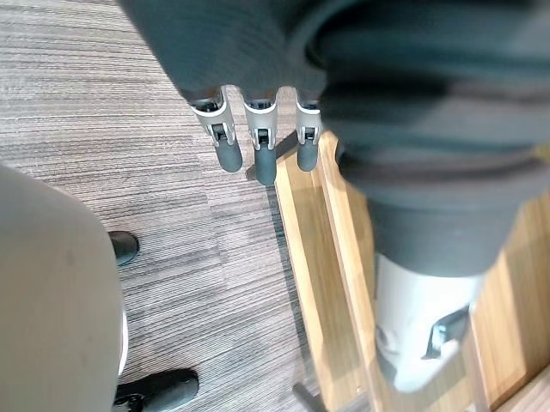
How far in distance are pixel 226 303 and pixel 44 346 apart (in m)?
0.468

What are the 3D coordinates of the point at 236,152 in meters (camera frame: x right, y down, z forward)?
(-0.030, -0.040, 0.170)

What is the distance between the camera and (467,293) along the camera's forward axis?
5.9cm

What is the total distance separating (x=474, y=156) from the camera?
1.98 inches

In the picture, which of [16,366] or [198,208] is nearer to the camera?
[16,366]

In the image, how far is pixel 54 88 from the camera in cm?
46.0

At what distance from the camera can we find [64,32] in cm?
47.1

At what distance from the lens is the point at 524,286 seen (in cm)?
25.2

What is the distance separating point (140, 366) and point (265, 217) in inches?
15.12

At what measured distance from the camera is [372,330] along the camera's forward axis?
0.368m

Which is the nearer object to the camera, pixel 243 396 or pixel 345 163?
pixel 345 163

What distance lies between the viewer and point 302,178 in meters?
0.544

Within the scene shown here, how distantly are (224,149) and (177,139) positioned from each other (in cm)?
43.5

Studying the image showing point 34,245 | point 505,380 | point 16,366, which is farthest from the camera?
point 505,380

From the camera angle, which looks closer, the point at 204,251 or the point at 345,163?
the point at 345,163

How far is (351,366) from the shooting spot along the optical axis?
559 mm

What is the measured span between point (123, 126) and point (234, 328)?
470 millimetres

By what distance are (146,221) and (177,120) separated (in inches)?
8.68

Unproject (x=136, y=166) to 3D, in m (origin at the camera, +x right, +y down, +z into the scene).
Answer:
(-0.286, -0.090, 0.505)

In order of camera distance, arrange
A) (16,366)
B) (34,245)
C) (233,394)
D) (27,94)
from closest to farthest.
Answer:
(16,366) → (34,245) → (27,94) → (233,394)

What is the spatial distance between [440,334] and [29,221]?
0.599 feet

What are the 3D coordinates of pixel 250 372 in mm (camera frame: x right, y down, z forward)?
(-71, 354, 575)

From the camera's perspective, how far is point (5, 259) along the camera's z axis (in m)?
0.111
